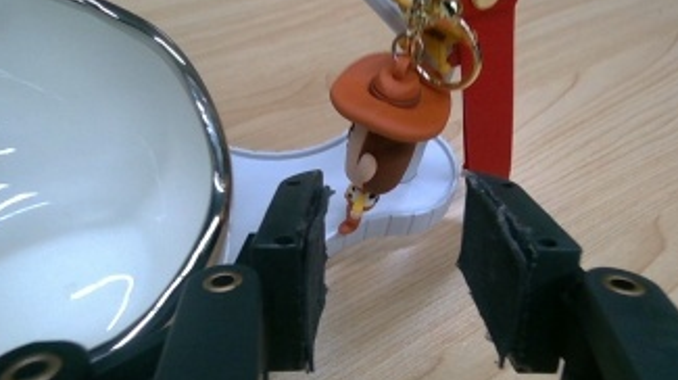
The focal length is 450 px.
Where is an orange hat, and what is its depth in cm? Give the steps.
Pixel: (389, 126)
Edge pixels: (343, 71), (438, 131)
Size in pixels = √((438 − 343)² + (131 − 71)²) = 112 px
Actual size ≈ 3.5 cm
Distance from the camera = focal length × actual size ÷ size in pixels = 450 × 3.5 ÷ 112 = 14.1 cm
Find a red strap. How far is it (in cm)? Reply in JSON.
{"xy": [487, 59], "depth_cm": 13.9}
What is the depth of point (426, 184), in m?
0.204
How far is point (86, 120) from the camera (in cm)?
15.2
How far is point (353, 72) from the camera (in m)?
0.142
